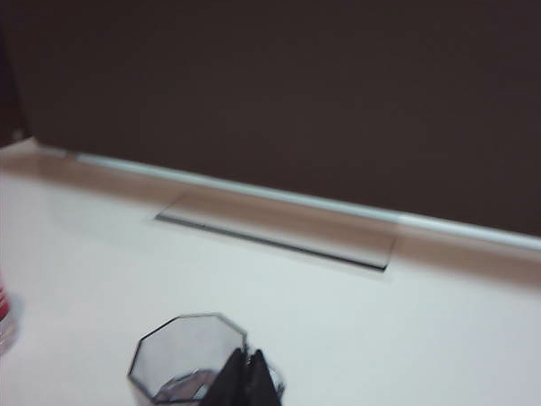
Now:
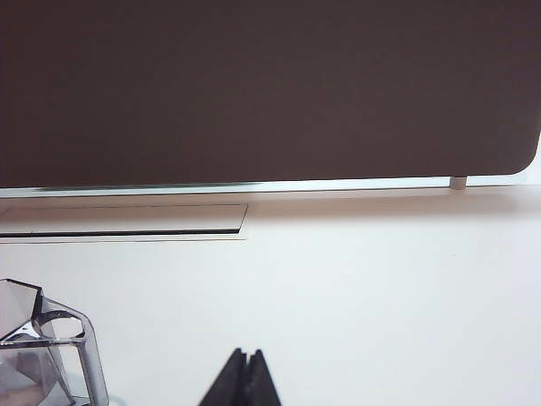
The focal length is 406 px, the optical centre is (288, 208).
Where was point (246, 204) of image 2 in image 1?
[394, 239]
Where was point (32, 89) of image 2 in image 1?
[226, 98]
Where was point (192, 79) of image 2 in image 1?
[371, 111]
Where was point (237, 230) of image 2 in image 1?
[384, 268]
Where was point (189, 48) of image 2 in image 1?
[376, 83]
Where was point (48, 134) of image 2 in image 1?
[230, 138]
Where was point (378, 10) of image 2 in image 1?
out of view
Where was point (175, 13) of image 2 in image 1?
[371, 49]
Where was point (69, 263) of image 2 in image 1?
[236, 267]
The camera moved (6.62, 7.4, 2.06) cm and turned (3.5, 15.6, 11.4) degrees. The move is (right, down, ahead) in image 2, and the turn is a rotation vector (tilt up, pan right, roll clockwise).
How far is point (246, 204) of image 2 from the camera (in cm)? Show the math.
Match in image 1: (394, 239)
Lens distortion: small
Without the rotation = (394, 239) rotated by (-3.5, -15.6, -11.4) degrees = (288, 252)
Shift in y = 252 − 204 = 48 px
Pixels from centre = 252 − 208 = 44 px
Depth = (focal length × move down − pixels from centre × move ahead) / shift = (406 × 7.4 − 44 × 2.06) / 48 = (3004.4 − 90.64) / 48 = 2913.76 / 48 = 60.7 cm
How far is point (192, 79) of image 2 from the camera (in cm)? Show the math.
Match in image 1: (371, 111)
Lens distortion: small
Without the rotation = (371, 111) rotated by (-3.5, -15.6, -11.4) degrees = (242, 135)
Shift in y = 135 − 79 = 56 px
Pixels from centre = 135 − 208 = -73 px
Depth = (focal length × move down − pixels from centre × move ahead) / shift = (406 × 7.4 − (-73) × 2.06) / 56 = (3004.4 − (-150.38)) / 56 = 3154.78 / 56 = 56.3 cm
